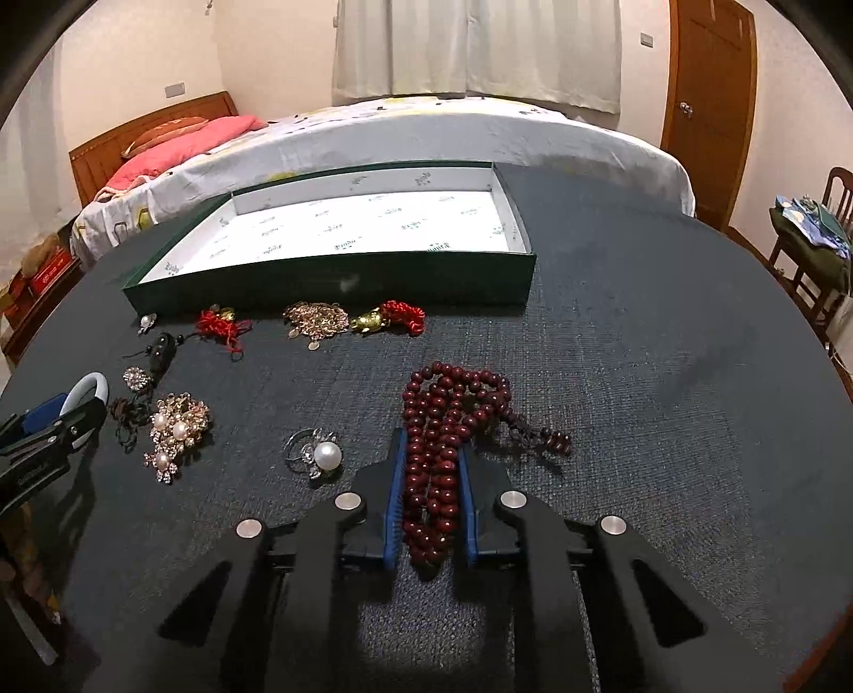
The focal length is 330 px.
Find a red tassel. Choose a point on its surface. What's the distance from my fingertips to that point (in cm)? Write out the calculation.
Where the fingertips would meet: at (433, 447), depth ≈ 12.9 cm
Red tassel: at (401, 314), depth ≈ 17.3 cm
Ahead = object depth − fingertip depth = 17.3 − 12.9 = 4.4 cm
Right of the fingertips ≈ -1.7 cm
Down from the fingertips ≈ -6.0 cm
Distance = √(ahead² + right² + down²) = √(4.4² + (-1.7)² + (-6.0)²) = 7.6 cm
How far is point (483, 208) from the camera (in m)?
0.29
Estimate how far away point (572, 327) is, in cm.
17.5
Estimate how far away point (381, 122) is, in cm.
48.9
